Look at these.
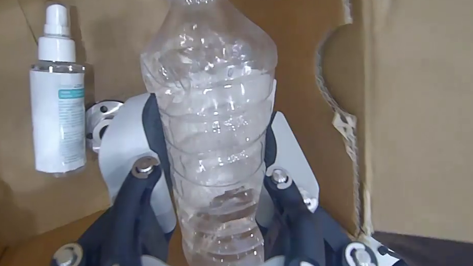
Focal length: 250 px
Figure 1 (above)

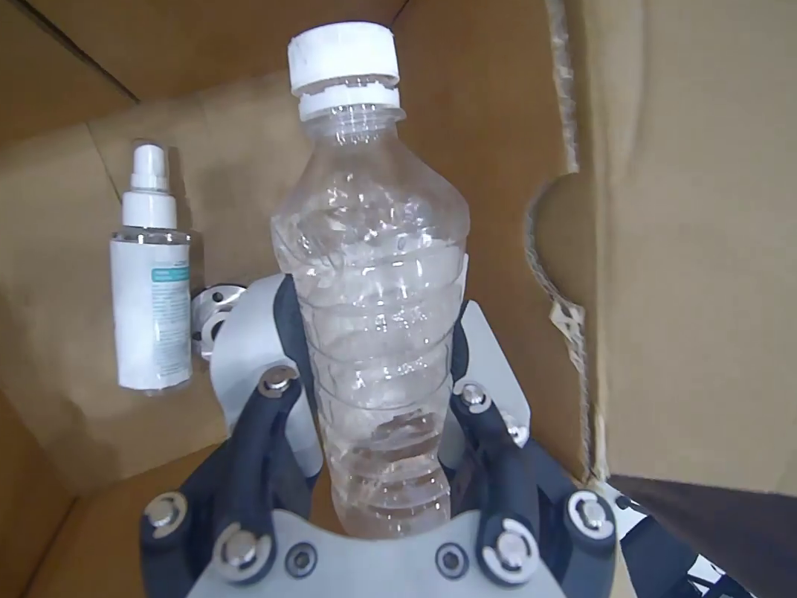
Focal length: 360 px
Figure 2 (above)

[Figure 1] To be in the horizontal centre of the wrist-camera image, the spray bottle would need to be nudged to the right.
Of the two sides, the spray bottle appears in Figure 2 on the left.
